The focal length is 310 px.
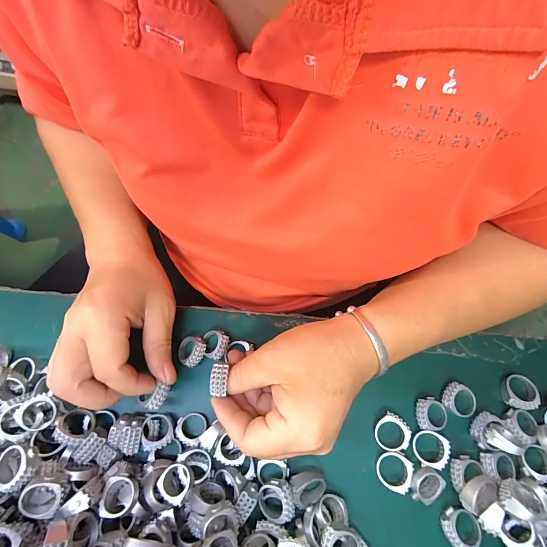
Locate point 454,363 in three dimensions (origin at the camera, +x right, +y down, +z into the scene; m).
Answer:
(0.147, 0.073, 0.255)

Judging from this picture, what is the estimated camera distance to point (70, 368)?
0.645 ft

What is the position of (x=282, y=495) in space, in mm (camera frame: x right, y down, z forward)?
(6, 144, 203)

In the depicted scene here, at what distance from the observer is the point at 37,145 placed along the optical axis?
4.012ft

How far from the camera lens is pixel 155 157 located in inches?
8.13

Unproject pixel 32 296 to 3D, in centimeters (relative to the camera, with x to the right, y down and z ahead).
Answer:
(-21.9, 2.1, 28.4)

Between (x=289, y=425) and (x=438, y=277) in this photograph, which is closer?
(x=289, y=425)

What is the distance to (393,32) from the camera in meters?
0.117

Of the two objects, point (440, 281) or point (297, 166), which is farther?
point (440, 281)

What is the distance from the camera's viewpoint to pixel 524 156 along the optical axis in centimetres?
14.3

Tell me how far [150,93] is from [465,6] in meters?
0.156

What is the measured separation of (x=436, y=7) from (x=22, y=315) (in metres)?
0.352

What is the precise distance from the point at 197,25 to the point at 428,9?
93mm

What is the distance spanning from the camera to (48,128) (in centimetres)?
28.9

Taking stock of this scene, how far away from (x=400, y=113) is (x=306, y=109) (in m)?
0.045

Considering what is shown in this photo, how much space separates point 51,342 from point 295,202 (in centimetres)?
24.0

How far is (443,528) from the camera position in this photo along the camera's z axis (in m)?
0.211

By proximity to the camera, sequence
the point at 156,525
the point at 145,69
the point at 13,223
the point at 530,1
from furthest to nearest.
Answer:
1. the point at 13,223
2. the point at 156,525
3. the point at 145,69
4. the point at 530,1

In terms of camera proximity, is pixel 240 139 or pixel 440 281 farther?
pixel 440 281

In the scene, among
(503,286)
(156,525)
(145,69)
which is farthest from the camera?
(503,286)

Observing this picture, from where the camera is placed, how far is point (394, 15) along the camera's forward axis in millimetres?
114

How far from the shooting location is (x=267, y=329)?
0.267 m

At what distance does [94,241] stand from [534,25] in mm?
294
